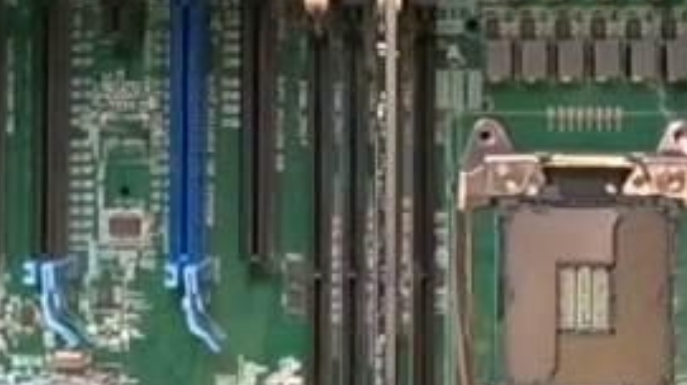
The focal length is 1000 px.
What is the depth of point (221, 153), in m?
0.297
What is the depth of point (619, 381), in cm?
28.8
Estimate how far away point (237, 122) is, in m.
0.296
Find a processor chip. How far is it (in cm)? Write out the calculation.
Pixel: (584, 269)
Opposite edges: (503, 302), (670, 302)
Apparent size = 670 - 503 = 167 px
Physical size ≈ 4.8 cm
Distance = focal length · physical size / apparent size = 1000 · 4.8 / 167 = 28.7 cm
